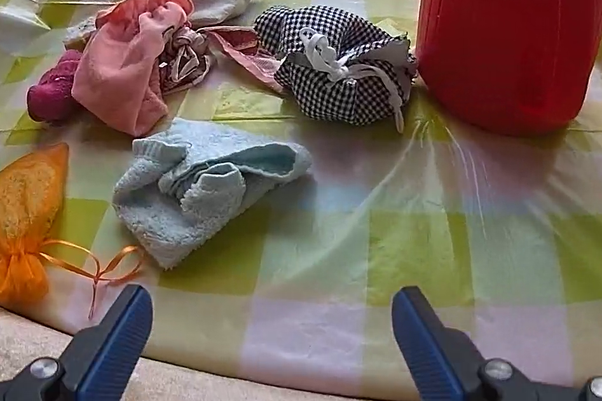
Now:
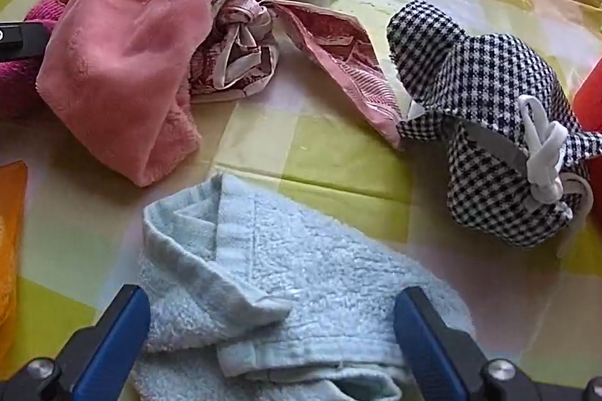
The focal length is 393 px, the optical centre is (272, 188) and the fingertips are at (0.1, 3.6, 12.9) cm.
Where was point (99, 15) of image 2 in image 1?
[104, 51]
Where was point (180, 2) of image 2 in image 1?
[145, 35]
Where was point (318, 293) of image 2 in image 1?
[205, 145]
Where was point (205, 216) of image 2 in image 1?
[162, 135]
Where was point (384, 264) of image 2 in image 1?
[252, 140]
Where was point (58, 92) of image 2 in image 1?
[84, 94]
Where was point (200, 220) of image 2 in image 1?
[158, 136]
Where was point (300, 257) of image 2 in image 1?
[200, 136]
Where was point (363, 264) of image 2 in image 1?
[238, 140]
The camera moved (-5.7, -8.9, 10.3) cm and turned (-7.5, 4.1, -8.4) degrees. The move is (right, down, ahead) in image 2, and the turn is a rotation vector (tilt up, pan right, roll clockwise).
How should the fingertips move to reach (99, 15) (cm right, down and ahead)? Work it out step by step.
Match in image 1: (104, 51)
Lens distortion: too large to triangulate
Depth by eye ≈ 15.2 cm
Right of the camera ≈ -7.8 cm
Down from the camera ≈ -7.8 cm
From the fingertips = (right, down, depth) - fingertips = (-7.8, -7.8, 15.2) - (0.1, 3.6, 12.9) = (-7.9, -11.4, 2.3) cm
Would the fingertips close on that exact spot? no
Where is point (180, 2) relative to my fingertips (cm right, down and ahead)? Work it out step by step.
Match in image 1: (145, 35)
Lens distortion: too large to triangulate
Depth by eye ≈ 14.5 cm
Right of the camera ≈ -3.8 cm
Down from the camera ≈ -7.6 cm
From the fingertips = (right, down, depth) - fingertips = (-3.8, -7.6, 14.5) - (0.1, 3.6, 12.9) = (-3.9, -11.2, 1.6) cm
Would the fingertips close on that exact spot? no
